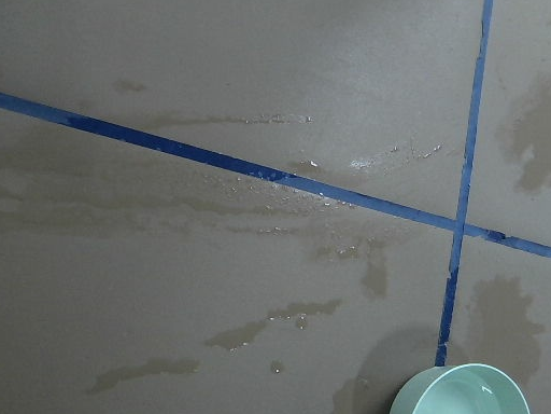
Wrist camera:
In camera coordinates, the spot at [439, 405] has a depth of 0.405 m.
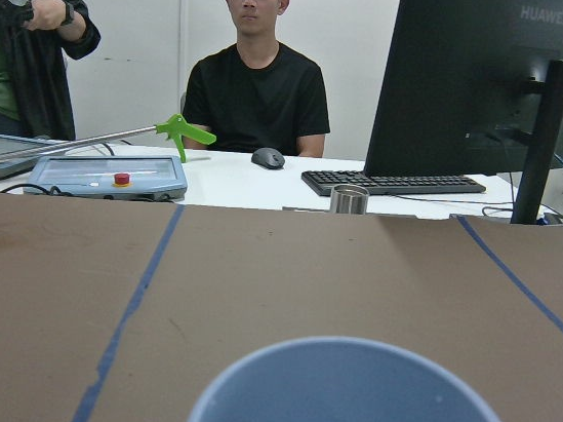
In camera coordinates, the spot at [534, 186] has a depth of 0.760 m.
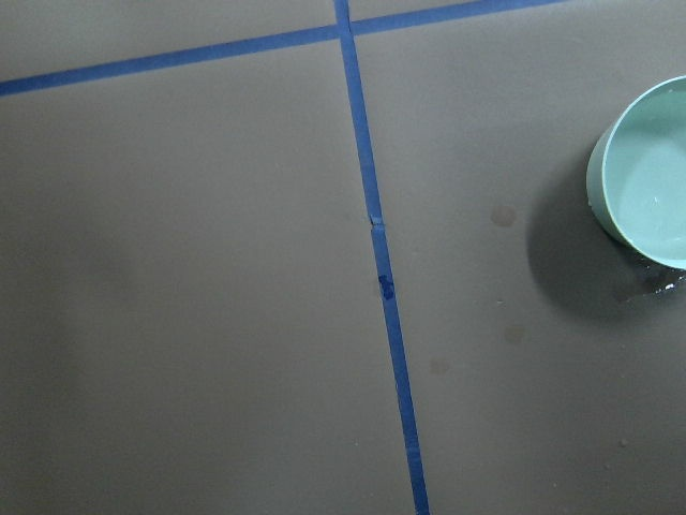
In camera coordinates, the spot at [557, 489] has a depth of 0.356 m.
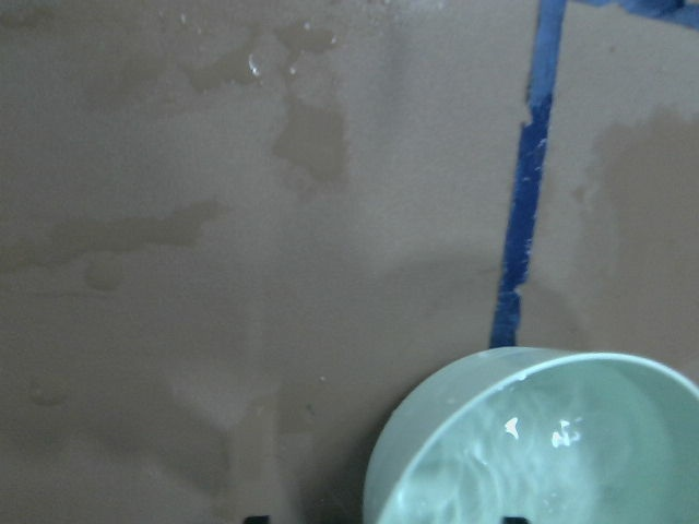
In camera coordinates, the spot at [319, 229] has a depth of 0.158 m.
